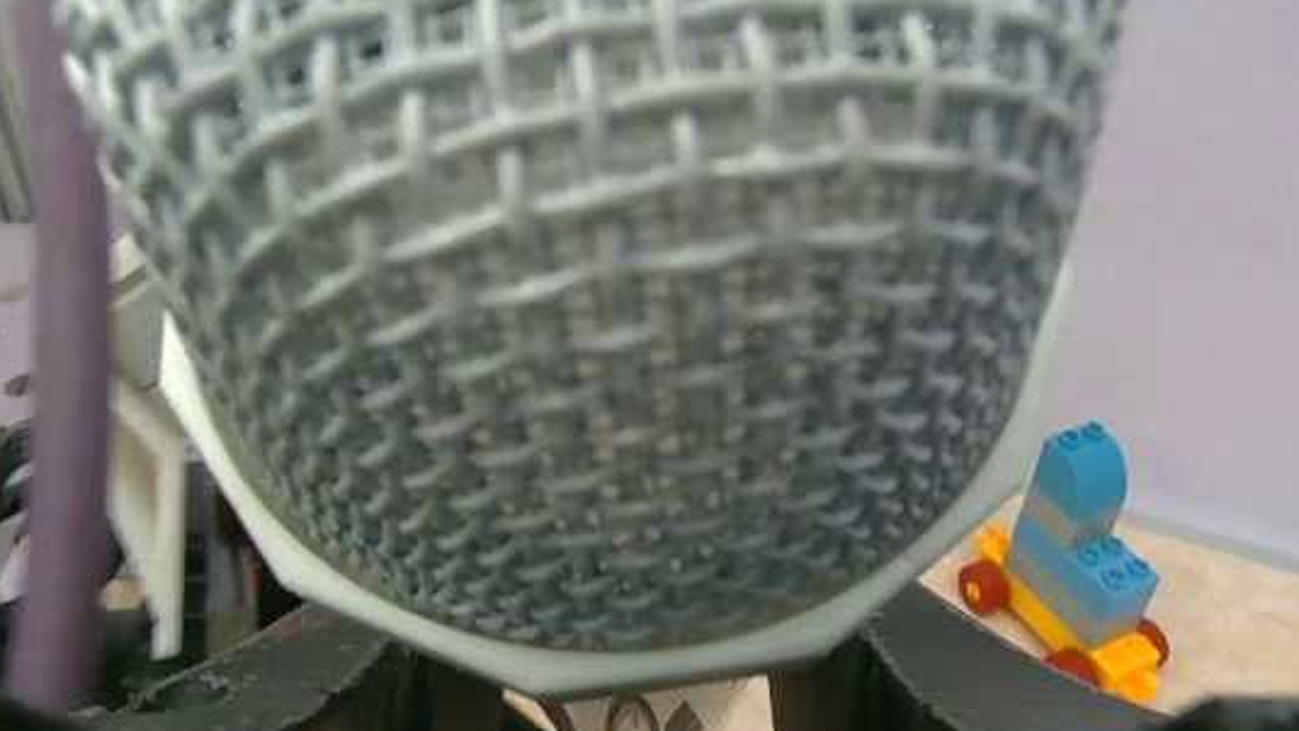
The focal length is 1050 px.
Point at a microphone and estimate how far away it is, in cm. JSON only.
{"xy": [596, 49], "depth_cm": 5.3}
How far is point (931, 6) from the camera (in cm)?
5.4
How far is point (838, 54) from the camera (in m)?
0.054
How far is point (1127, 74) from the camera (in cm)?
52.8
